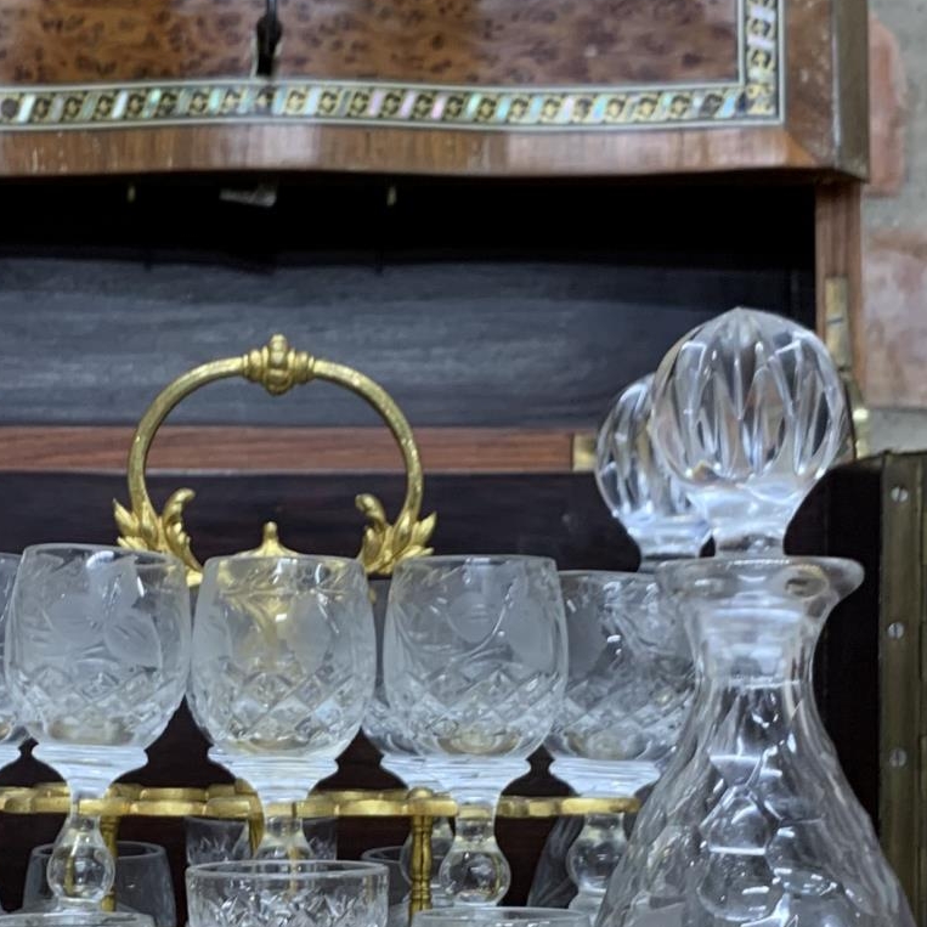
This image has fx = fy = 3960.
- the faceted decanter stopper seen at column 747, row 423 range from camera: 84.1cm.
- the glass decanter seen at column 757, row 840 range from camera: 80.3cm.
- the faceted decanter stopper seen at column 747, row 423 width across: 5.0cm.
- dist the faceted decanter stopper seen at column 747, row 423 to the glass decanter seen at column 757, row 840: 9.5cm.
